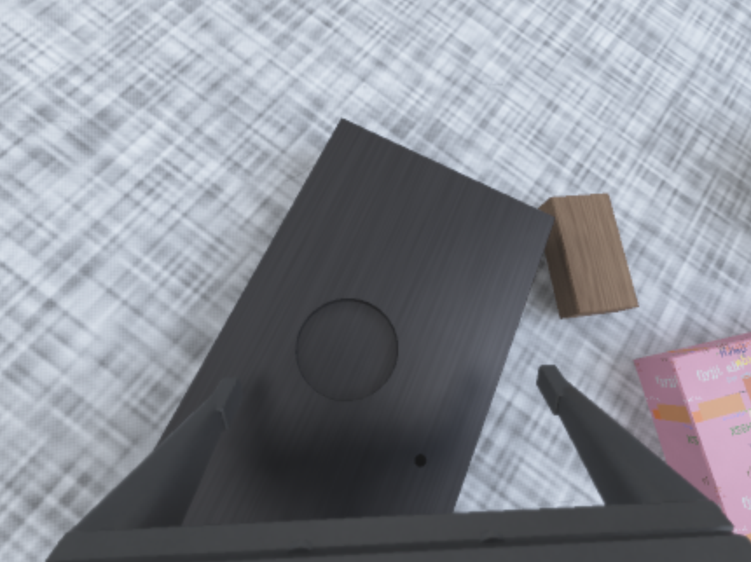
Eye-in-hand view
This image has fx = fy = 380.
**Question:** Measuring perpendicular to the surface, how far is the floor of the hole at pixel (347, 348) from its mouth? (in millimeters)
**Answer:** 6

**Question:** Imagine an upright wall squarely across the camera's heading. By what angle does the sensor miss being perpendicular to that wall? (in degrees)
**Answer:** 15

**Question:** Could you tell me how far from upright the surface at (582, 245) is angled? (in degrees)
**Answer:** 90

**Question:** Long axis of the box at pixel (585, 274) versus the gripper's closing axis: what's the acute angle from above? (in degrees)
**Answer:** 85

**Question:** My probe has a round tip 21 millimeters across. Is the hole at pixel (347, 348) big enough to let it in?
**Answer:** yes

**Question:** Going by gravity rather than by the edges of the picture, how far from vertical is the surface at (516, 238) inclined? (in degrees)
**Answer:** 90

